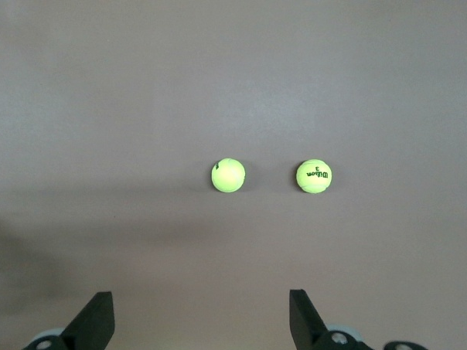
The ball at 229,171 lies to the gripper's right.
To bring the jaws onto the ball at 229,171 vertically in the wrist view, the gripper should travel 4.0 cm up.
From the viewpoint of this photo, the ball at 229,171 is 57.1 cm away.
